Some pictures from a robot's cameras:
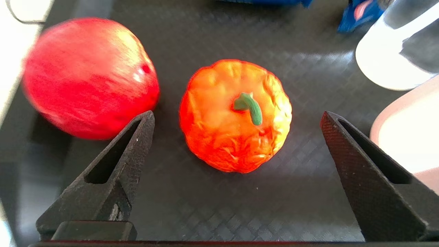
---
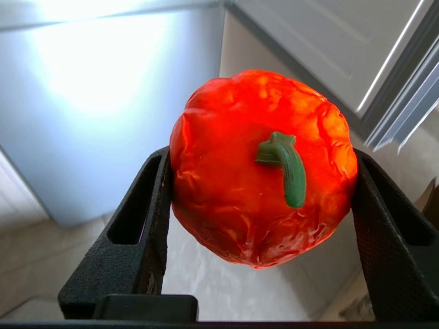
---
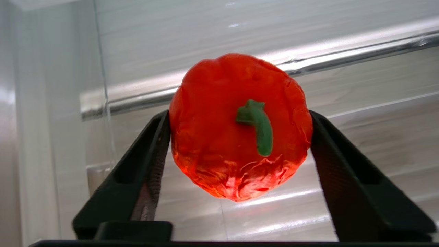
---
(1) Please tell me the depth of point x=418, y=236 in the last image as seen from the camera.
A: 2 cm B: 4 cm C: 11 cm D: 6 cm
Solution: D
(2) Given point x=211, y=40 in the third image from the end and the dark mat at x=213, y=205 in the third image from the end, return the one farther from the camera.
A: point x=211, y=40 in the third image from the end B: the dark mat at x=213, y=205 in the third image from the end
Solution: A
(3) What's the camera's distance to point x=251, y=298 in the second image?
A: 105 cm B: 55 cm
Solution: A
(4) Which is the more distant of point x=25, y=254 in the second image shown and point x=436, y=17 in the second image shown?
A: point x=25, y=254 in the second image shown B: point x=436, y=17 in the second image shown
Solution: A
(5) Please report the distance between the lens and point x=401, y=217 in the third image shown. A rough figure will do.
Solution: 7 cm
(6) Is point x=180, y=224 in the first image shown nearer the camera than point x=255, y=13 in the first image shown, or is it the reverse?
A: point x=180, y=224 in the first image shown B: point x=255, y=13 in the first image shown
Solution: A
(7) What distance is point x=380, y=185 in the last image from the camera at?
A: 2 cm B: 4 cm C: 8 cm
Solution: C
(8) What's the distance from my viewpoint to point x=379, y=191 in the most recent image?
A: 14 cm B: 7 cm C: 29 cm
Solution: B
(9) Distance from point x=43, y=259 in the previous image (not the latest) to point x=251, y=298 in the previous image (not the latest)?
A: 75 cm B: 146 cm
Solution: A
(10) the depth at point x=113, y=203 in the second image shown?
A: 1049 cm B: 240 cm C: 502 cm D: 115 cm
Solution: D
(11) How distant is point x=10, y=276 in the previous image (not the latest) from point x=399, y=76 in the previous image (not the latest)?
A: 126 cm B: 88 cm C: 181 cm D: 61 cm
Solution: A
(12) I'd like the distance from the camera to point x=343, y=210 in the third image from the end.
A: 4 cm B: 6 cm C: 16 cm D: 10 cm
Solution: C
